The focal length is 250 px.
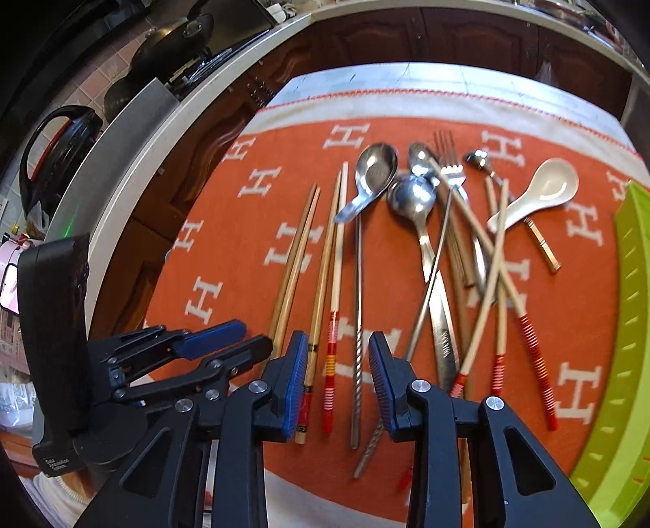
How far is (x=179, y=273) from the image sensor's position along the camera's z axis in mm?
267

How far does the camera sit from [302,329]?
0.191 meters

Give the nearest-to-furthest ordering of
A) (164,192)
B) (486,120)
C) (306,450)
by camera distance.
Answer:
(306,450)
(486,120)
(164,192)

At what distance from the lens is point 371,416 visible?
0.498ft

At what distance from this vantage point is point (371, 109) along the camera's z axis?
0.270m

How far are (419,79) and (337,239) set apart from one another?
30.8 cm

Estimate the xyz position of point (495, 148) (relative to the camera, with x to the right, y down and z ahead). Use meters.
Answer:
(0.163, -0.132, 0.195)

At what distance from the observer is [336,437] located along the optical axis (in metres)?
0.152

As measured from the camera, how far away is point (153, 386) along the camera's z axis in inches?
3.49

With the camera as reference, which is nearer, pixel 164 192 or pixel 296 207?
pixel 296 207

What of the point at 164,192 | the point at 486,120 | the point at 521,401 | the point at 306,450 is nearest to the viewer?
the point at 521,401

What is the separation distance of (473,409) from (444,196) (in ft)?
0.535

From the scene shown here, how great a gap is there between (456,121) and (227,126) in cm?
44.8

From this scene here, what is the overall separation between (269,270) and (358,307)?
0.299 ft

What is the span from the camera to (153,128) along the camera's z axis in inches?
12.17

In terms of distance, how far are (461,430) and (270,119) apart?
0.432 metres

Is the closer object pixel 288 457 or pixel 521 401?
pixel 521 401

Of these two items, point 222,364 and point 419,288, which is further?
point 419,288

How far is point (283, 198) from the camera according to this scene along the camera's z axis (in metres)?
0.251

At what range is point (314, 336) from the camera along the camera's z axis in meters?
0.181

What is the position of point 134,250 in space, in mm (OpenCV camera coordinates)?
(-341, -43, 316)

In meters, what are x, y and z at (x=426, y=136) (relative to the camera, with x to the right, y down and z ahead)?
(0.095, -0.149, 0.225)

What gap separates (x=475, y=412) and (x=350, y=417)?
0.110 m
